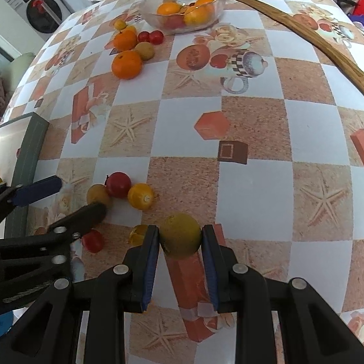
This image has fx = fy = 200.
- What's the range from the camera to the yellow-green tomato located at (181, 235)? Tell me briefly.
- 10.4 cm or so.
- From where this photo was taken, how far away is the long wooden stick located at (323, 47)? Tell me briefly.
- 15.6 cm, roughly.
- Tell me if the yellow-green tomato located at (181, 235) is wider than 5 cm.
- No
